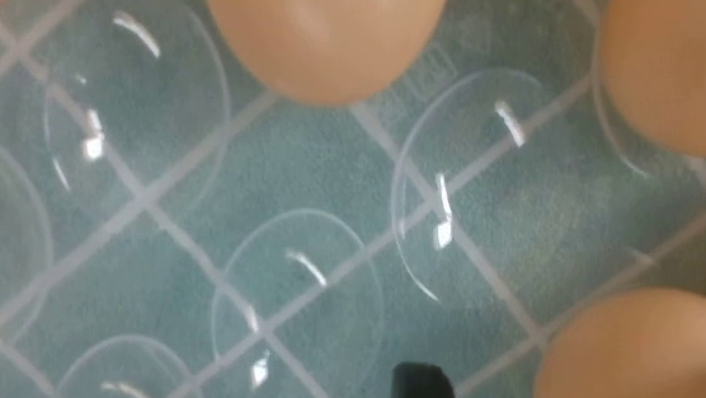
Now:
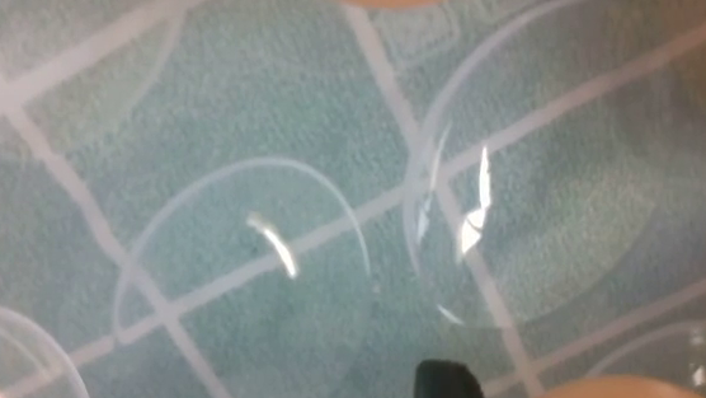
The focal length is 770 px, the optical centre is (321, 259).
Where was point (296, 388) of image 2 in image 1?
[361, 384]
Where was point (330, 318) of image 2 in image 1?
[377, 326]
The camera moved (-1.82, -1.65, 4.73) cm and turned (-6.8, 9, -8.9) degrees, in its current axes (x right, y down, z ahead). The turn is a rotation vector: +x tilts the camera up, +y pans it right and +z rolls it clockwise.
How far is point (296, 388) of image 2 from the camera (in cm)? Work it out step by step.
In image 1: (361, 384)
Lens distortion: small
Corrected for the turn = (361, 384) rotated by (6.8, -9, 8.9) degrees = (228, 287)
Shift in y = 287 − 388 = -101 px
Pixels from centre = 287 − 259 = 28 px
Depth = (focal length × move down − pixels from centre × move ahead) ÷ shift = (770 × (-1.65) − 28 × 4.73) ÷ (-101) = (-1270.5 − 132.44) ÷ (-101) = -1402.94 ÷ (-101) = 13.9 cm
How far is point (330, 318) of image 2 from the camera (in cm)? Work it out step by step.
In image 1: (377, 326)
Lens distortion: small
Corrected for the turn = (377, 326) rotated by (6.8, -9, 8.9) degrees = (252, 233)
Shift in y = 233 − 318 = -85 px
Pixels from centre = 233 − 259 = -26 px
Depth = (focal length × move down − pixels from centre × move ahead) ÷ shift = (770 × (-1.65) − (-26) × 4.73) ÷ (-85) = (-1270.5 − (-122.98)) ÷ (-85) = -1147.52 ÷ (-85) = 13.5 cm
